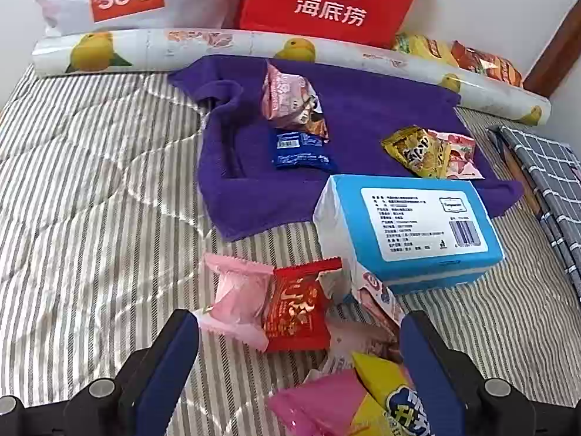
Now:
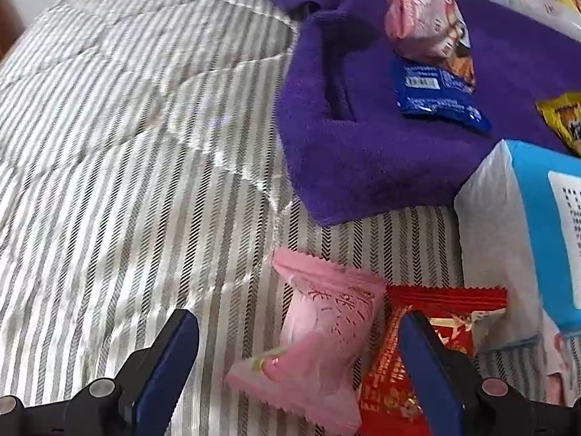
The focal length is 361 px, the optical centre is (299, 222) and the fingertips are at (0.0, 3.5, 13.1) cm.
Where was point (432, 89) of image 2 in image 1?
[294, 148]
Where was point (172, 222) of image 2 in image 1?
[142, 249]
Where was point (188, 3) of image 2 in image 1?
[125, 97]
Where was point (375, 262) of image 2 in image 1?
[265, 256]
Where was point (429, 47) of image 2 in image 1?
[291, 119]
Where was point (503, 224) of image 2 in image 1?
[335, 224]
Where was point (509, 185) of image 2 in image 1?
[336, 201]
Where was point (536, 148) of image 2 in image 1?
[358, 176]
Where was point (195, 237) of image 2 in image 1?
[157, 256]
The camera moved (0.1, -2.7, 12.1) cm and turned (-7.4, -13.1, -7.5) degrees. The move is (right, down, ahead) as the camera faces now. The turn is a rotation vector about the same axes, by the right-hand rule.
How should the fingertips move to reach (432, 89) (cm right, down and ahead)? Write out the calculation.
In image 1: (294, 148)
Lens distortion: too large to triangulate
Estimated depth ≈ 20.9 cm
Right of the camera ≈ 8.5 cm
Down from the camera ≈ -8.5 cm
From the fingertips = (right, down, depth) − fingertips = (8.5, -8.5, 20.9) − (0.0, 3.5, 13.1) = (8.5, -12.0, 7.8) cm
If I closed now, would that point be between the fingertips? no
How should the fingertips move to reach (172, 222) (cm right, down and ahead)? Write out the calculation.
In image 1: (142, 249)
Lens distortion: too large to triangulate
Estimated depth ≈ 16.8 cm
Right of the camera ≈ -6.1 cm
Down from the camera ≈ 0.0 cm
From the fingertips = (right, down, depth) − fingertips = (-6.1, 0.0, 16.8) − (0.0, 3.5, 13.1) = (-6.1, -3.5, 3.7) cm
If I closed now, would that point be between the fingertips? no
